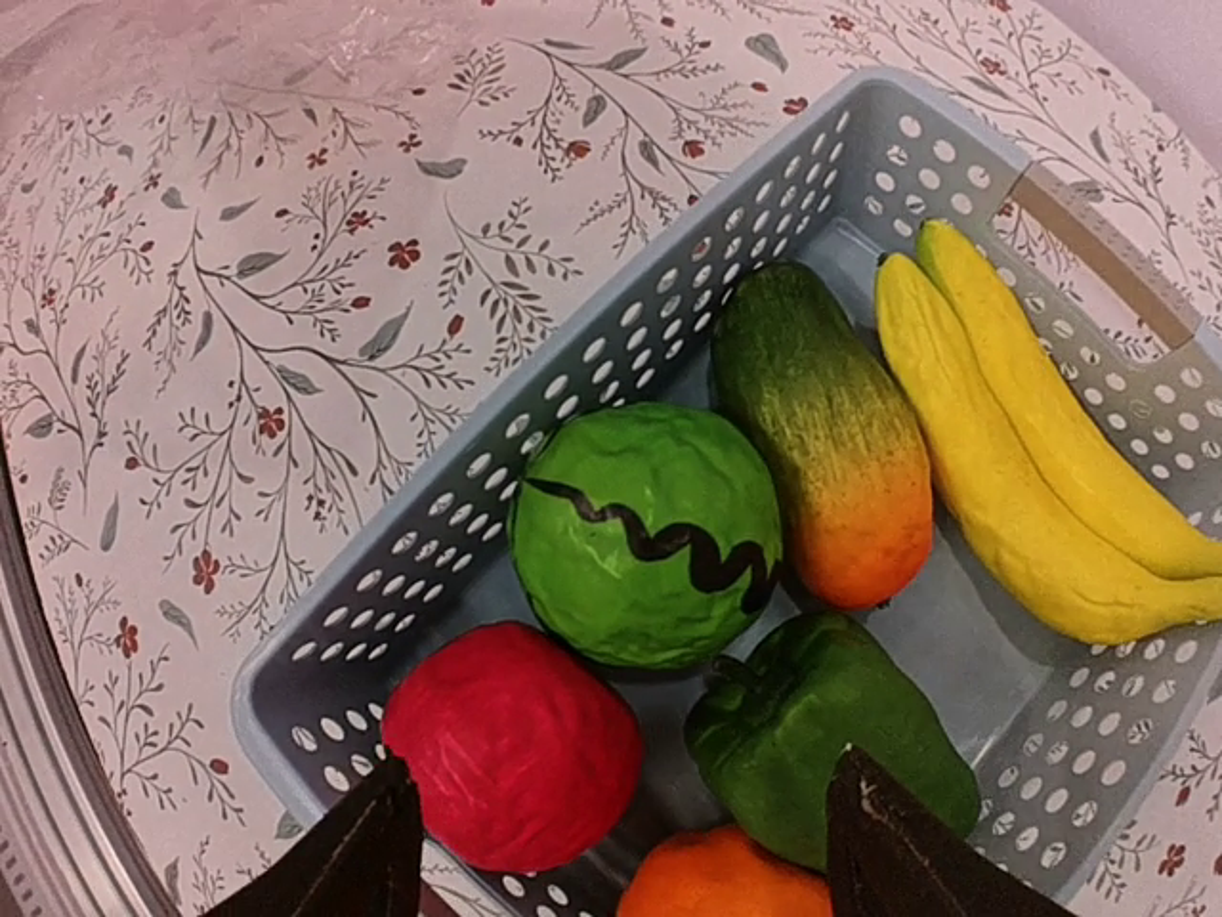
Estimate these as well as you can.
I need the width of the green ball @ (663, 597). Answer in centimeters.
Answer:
Approx. 7.3 cm.
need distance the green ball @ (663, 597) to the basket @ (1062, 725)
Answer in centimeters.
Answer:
Approx. 15.1 cm.
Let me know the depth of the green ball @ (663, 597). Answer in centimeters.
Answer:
Approx. 15.3 cm.
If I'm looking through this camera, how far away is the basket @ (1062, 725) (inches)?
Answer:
Approx. 6.7 in.
